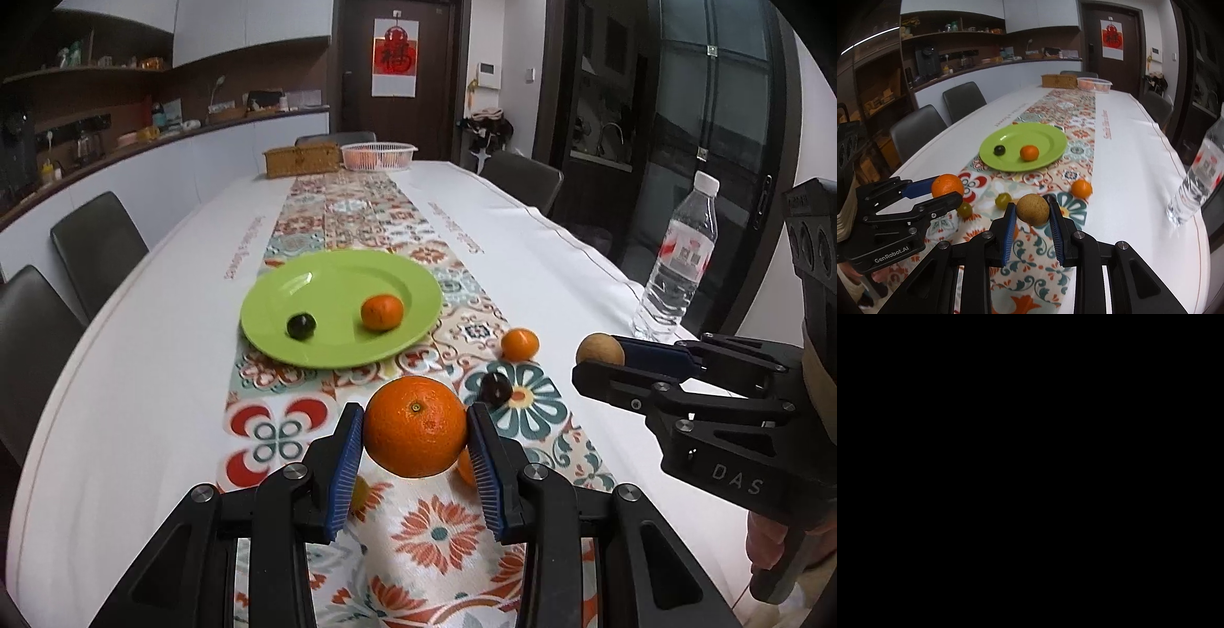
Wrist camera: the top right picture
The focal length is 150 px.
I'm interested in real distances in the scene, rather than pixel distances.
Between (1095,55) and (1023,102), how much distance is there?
6.309 feet

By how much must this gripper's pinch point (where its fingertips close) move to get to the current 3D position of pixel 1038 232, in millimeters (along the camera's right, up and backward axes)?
(7, -61, -75)

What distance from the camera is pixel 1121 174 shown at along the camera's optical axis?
27.6 cm

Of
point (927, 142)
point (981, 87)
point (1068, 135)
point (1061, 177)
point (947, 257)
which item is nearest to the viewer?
point (947, 257)

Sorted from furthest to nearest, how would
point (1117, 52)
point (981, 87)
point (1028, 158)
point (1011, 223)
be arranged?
point (1117, 52) → point (981, 87) → point (1028, 158) → point (1011, 223)

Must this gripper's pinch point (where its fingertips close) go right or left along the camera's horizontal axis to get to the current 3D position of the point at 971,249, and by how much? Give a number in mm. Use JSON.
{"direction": "left", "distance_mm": 33}

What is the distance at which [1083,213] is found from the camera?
0.723 ft

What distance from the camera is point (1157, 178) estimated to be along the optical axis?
0.825 feet

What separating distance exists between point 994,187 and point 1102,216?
203mm

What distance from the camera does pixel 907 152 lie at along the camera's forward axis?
2.132 ft

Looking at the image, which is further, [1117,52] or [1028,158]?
[1117,52]

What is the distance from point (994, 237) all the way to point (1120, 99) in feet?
3.215

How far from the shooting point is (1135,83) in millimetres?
1637

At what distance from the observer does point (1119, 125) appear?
453 mm

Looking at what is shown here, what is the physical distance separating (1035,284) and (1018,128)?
15.48 inches

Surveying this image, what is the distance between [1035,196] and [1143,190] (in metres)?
0.251

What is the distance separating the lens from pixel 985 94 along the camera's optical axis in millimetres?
1361

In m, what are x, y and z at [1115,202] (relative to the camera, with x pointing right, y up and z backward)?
(0.145, -0.063, -0.227)

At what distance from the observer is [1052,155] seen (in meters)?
0.315

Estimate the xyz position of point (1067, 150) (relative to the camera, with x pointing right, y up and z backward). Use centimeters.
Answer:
(8.4, 3.8, -35.5)

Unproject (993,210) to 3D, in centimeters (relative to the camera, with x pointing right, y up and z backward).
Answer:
(-6.7, -7.5, -24.1)

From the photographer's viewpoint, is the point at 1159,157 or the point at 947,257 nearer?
the point at 947,257

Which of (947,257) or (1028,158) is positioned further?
(1028,158)

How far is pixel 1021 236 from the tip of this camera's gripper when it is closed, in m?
0.099

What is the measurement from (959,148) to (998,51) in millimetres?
2354

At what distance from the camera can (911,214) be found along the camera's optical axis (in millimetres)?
84

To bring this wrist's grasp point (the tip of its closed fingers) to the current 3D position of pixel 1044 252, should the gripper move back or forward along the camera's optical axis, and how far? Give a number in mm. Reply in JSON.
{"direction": "forward", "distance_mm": 50}
